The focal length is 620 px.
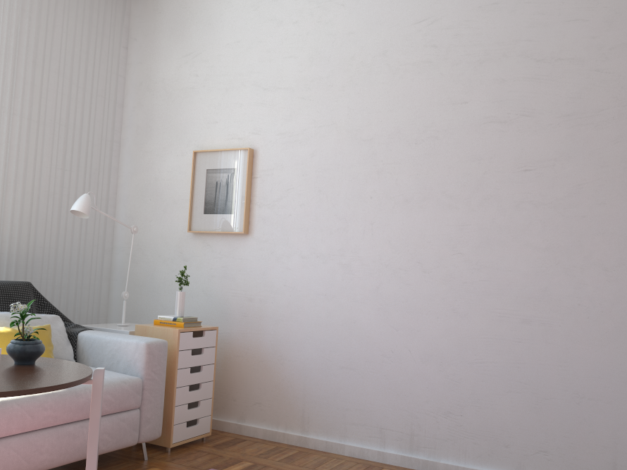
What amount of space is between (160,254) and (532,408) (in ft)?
8.09

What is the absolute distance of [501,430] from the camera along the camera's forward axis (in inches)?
119

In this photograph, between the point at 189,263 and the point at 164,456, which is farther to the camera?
the point at 189,263

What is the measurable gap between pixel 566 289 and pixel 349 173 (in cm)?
131

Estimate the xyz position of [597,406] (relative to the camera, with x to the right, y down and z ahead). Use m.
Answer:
(1.30, 0.78, 2.84)

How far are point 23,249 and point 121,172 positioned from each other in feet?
3.13

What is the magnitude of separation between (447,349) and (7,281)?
7.59 ft

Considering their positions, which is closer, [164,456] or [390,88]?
[164,456]

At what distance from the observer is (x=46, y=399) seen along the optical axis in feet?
8.22

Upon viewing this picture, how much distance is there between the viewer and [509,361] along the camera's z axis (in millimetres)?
3035

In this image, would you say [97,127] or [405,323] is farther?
[97,127]

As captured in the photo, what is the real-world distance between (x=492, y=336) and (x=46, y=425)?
6.77 ft

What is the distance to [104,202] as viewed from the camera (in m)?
4.15

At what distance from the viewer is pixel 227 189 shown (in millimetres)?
3863

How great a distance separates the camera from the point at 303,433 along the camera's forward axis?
352 cm

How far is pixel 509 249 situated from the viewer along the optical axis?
3084 mm

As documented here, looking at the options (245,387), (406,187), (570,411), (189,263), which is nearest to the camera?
(570,411)

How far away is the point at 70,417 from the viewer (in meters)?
2.61

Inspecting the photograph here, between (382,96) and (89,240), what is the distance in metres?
2.08

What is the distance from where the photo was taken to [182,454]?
3232 mm

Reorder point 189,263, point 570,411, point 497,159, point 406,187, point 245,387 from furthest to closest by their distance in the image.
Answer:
point 189,263
point 245,387
point 406,187
point 497,159
point 570,411

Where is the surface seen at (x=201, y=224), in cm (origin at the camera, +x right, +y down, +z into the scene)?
(-70, -7, 393)

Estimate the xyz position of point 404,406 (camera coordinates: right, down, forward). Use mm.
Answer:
(476, 903, 3262)
